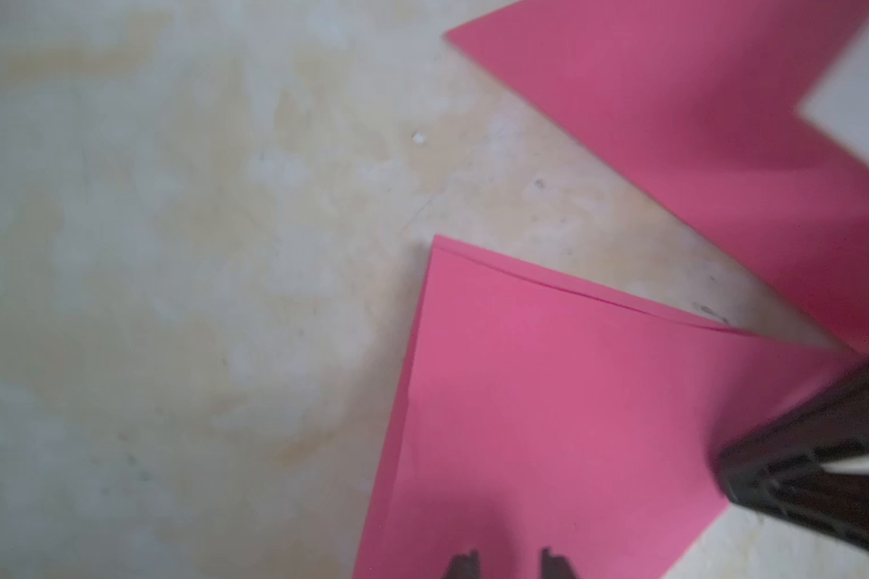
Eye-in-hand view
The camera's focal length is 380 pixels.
Input: Ignoring left-right and up-down, how far ahead of the fingers along the approach axis is the paper at pixel (643, 81)?
Output: 0.09 metres.
Input: Where is the paper at pixel (643, 81) left-right relative to the gripper fingers, and how far?
Output: Right: 0.05 metres.
Input: In the gripper's camera frame: up or down to point at the paper at pixel (643, 81)?
Output: Up.
